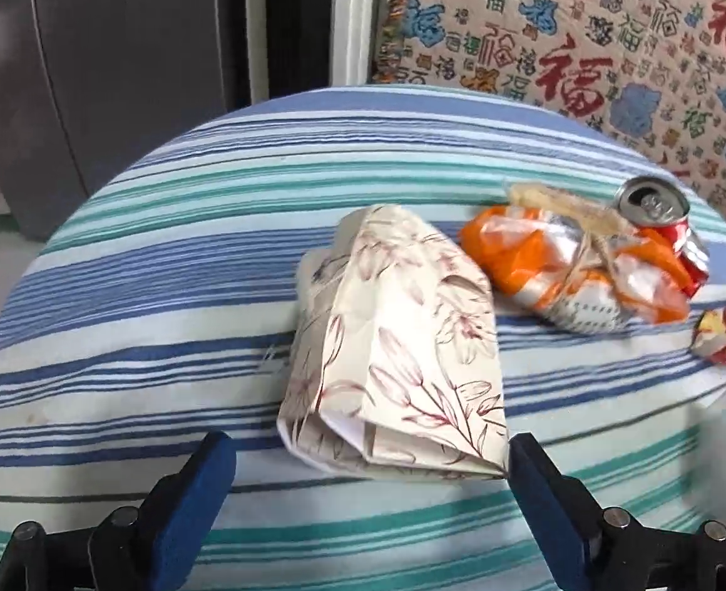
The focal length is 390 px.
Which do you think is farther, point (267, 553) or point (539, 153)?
point (539, 153)

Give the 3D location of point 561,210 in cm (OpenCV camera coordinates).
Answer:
(10.0, -4.5, 17.4)

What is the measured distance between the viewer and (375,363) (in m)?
0.097

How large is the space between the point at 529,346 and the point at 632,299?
5.1 centimetres

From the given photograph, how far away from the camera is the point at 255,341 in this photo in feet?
0.498

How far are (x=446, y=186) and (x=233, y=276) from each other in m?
0.140

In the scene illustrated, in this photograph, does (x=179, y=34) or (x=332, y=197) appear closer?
(x=332, y=197)

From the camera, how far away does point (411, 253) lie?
0.407 feet

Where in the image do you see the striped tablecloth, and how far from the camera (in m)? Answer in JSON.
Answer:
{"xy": [121, 307], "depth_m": 0.160}

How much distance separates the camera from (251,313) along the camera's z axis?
16.1 cm

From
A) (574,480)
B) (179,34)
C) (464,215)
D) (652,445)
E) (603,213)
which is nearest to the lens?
(574,480)

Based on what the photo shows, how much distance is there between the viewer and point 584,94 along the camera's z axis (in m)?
0.457

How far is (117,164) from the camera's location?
0.675 metres

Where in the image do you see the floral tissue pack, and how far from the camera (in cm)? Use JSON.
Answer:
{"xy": [397, 351], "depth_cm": 10.2}

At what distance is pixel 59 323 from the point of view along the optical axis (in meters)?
0.152

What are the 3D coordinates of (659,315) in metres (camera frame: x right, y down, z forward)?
(0.130, 0.005, 0.133)

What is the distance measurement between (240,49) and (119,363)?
52.4 cm

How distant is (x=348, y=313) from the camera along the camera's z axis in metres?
0.105

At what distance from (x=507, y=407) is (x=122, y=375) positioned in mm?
157
